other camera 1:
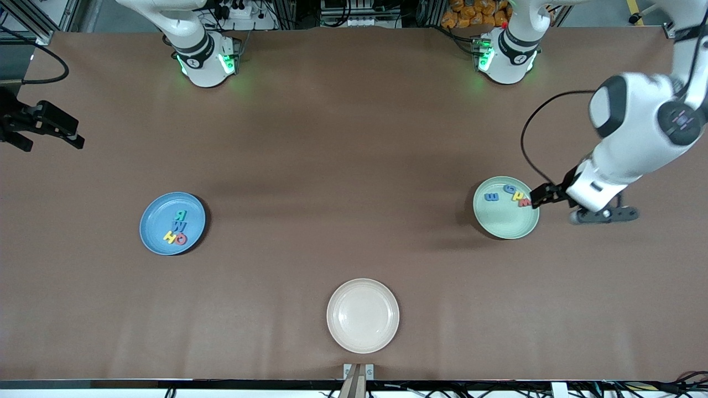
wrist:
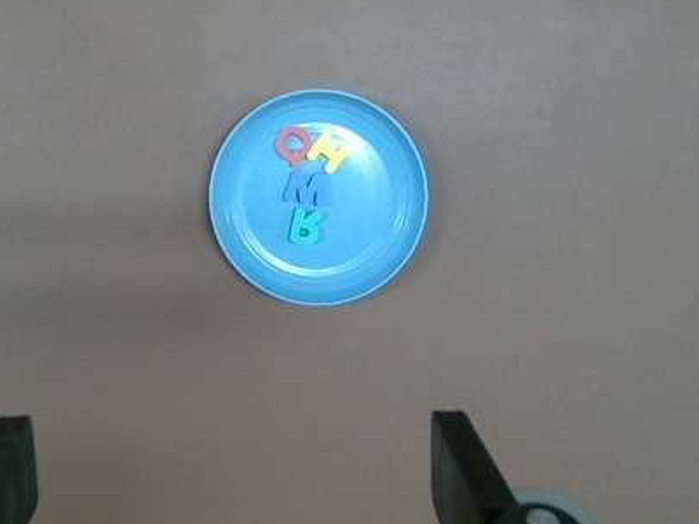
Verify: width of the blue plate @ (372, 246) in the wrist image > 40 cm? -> no
